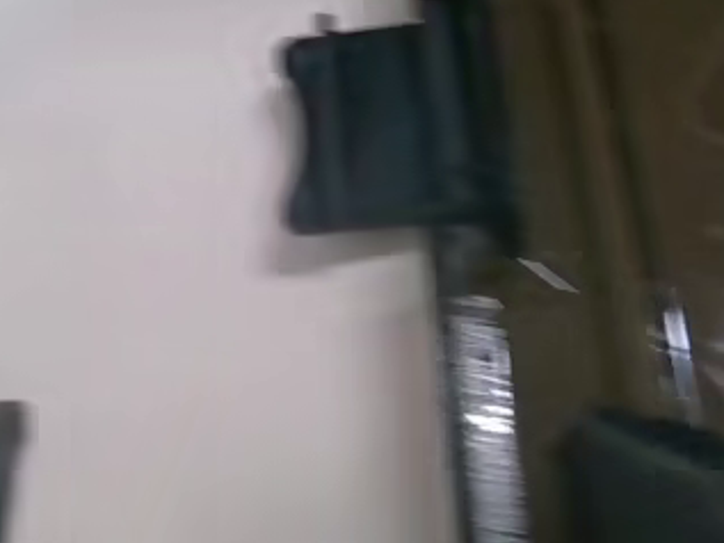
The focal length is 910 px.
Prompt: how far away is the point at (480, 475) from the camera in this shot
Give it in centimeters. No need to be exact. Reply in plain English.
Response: The point at (480, 475) lies at roughly 10 cm from the camera.

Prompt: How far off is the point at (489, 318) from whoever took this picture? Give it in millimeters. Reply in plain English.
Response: In camera coordinates, the point at (489, 318) has a depth of 112 mm.

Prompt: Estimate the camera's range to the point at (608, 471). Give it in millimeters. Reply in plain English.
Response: The estimated depth of the point at (608, 471) from the camera is 90 mm.

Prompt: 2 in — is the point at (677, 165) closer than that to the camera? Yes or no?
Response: no

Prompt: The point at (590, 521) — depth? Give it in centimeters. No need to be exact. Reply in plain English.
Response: The point at (590, 521) lies at roughly 9 cm from the camera.

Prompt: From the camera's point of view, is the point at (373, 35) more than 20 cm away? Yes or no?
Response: no

